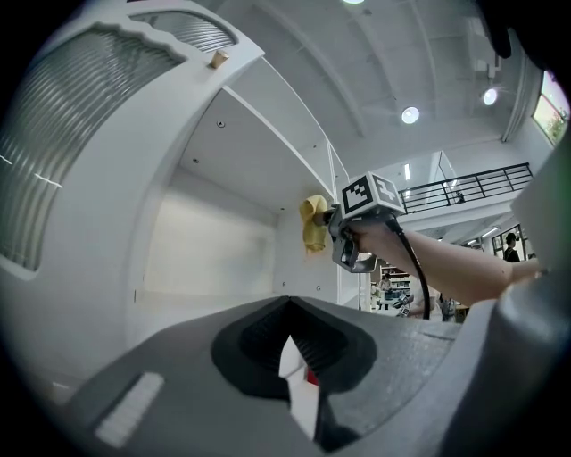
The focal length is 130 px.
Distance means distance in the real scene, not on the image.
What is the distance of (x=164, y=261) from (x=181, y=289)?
76mm

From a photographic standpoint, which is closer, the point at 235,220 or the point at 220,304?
the point at 220,304

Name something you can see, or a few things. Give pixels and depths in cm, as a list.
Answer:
- cloth (313, 224): 34.7 cm

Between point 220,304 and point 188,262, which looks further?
point 188,262

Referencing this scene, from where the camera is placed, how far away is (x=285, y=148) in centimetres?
23.8

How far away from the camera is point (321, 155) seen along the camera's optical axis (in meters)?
0.49

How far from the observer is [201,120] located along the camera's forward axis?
167 mm

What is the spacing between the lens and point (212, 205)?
13.52 inches

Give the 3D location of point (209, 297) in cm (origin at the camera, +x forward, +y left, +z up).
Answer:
(27.7, 18.5, -16.2)

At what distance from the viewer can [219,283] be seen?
1.064ft

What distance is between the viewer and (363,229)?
210 millimetres

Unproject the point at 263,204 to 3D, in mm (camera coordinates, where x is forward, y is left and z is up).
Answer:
(468, 82, 89)

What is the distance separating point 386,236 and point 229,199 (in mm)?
401

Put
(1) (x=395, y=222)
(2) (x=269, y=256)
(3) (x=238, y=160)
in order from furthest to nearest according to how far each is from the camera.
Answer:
(2) (x=269, y=256) > (3) (x=238, y=160) > (1) (x=395, y=222)

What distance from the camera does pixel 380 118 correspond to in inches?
88.92

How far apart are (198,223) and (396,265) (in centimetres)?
42.4

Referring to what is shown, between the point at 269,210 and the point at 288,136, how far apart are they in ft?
1.08

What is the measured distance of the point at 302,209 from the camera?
1.172 feet
